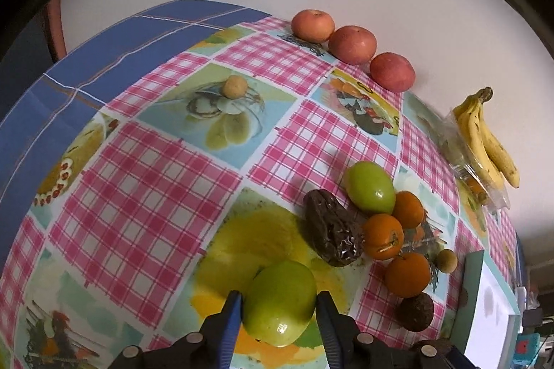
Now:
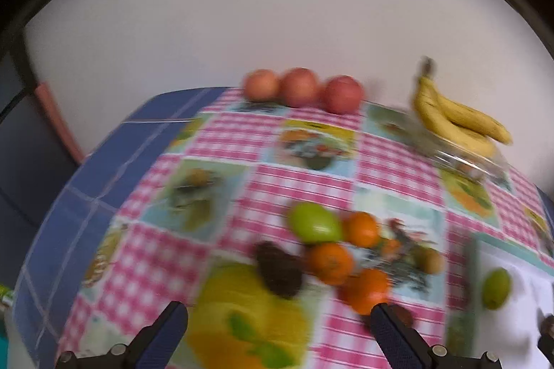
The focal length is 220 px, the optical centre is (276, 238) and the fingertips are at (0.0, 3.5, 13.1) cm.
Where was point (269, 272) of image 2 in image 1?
[327, 230]
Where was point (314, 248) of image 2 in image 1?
[373, 216]
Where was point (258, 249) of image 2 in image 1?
[309, 197]
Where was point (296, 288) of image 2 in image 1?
[358, 256]
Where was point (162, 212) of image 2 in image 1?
[174, 116]
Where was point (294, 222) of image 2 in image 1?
[354, 179]
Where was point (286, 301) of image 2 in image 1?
[330, 267]
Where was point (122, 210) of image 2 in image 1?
[112, 103]
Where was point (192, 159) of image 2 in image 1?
[224, 66]
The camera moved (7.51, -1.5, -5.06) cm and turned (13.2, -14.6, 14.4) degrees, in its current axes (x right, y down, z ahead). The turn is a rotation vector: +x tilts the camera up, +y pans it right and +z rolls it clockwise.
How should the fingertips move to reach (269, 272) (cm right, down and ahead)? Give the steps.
Same point in image 1: (327, 230)
Lens distortion: small
With the camera's turn undone = (327, 230) rotated by (-13.2, 14.6, -14.4) degrees = (395, 261)
Parallax in x = 395 - 269 = 126 px
Pixels from centre = 395 - 276 = 119 px
Depth = (focal length × move right - pixels from centre × move ahead) / parallax = (220 × 7.51 - 119 × (-5.06)) / 126 = (1652.2 - (-602.14)) / 126 = 2254.34 / 126 = 17.9 cm
Right of the camera = (x - centre x) × depth / focal length = (269 - 276) × 17.9 / 220 = -0.6 cm
Down from the camera = (y - centre y) × depth / focal length = (272 - 238) × 17.9 / 220 = 2.8 cm
Offset = (right, down, depth) - fingertips = (-0.6, 2.8, 17.9) - (0.0, 3.5, 13.1) = (-0.6, -0.7, 4.8) cm
Between the fingers? no
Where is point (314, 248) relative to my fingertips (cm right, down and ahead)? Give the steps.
Same point in image 1: (373, 216)
Lens distortion: small
With the camera's turn undone = (373, 216) rotated by (-13.2, 14.6, -14.4) degrees = (445, 232)
Parallax in x = 445 - 314 = 131 px
Pixels from centre = 445 - 276 = 169 px
Depth = (focal length × move right - pixels from centre × move ahead) / parallax = (220 × 7.51 - 169 × (-5.06)) / 131 = (1652.2 - (-855.14)) / 131 = 2507.34 / 131 = 19.1 cm
Right of the camera = (x - centre x) × depth / focal length = (314 - 276) × 19.1 / 220 = 3.3 cm
Down from the camera = (y - centre y) × depth / focal length = (248 - 238) × 19.1 / 220 = 0.9 cm
Offset = (right, down, depth) - fingertips = (3.3, 0.9, 19.1) - (0.0, 3.5, 13.1) = (3.3, -2.6, 6.0) cm
Between the fingers? no
